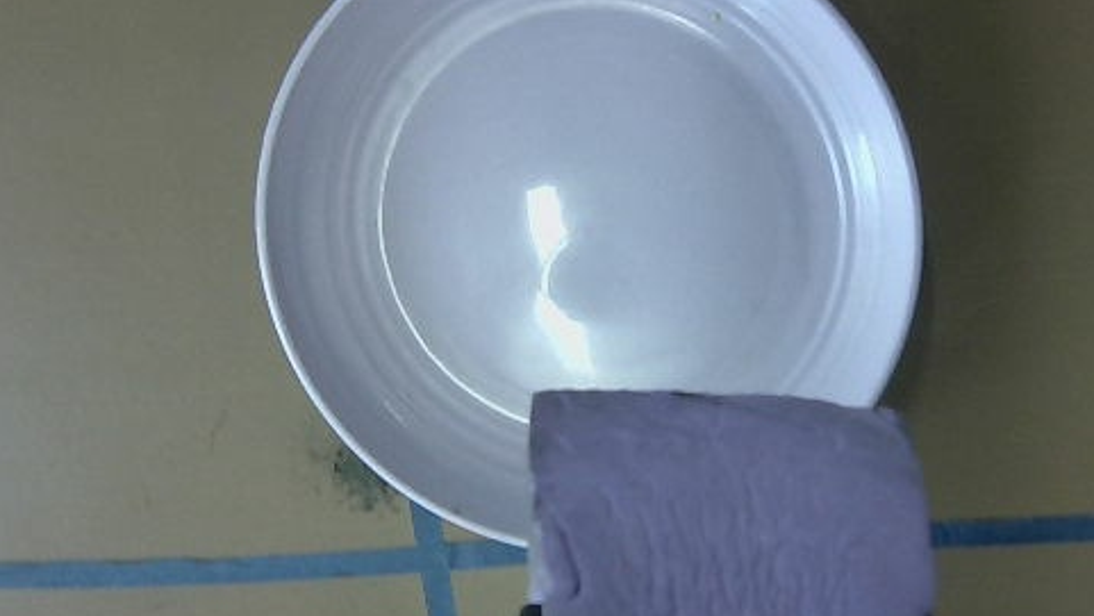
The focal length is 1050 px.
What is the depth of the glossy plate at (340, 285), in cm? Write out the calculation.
Physical size ≈ 19.7 cm
Opposite edges: (274, 320), (877, 71)
Size in pixels = sqrt((877 - 274)^2 + (320 - 71)^2) = 652 px
Depth = focal length * physical size / size in pixels = 1050 * 19.7 / 652 = 31.7 cm
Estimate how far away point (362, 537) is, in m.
0.368
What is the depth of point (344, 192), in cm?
33.1
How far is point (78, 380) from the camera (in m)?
0.363
